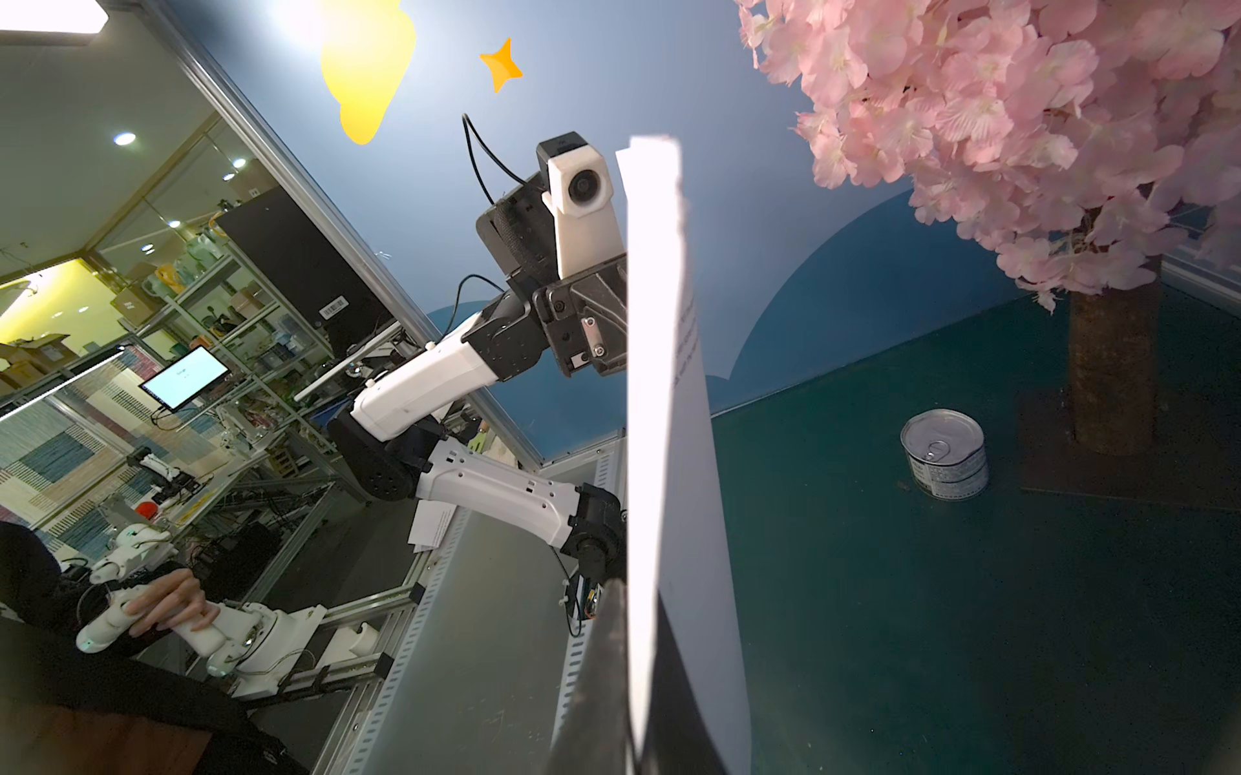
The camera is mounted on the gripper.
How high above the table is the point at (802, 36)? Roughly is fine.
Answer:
The point at (802, 36) is 491mm above the table.
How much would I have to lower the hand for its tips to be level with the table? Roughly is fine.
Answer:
The tool tip's height over the table is 440mm.
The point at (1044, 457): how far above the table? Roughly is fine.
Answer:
The point at (1044, 457) is 0mm above the table.
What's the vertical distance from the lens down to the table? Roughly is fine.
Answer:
The camera is 519mm above the table.
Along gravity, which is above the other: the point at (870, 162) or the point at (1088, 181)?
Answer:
The one that's higher is the point at (870, 162).
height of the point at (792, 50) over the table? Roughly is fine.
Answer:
Measured up from the table, the point at (792, 50) is at 487mm.
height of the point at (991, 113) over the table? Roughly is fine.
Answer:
Relative to the table, the height of the point at (991, 113) is 404mm.
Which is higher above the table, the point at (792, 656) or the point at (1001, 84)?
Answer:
Of the point at (792, 656) and the point at (1001, 84), the point at (1001, 84) is higher.
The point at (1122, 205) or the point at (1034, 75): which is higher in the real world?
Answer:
Of the point at (1122, 205) and the point at (1034, 75), the point at (1034, 75) is higher.
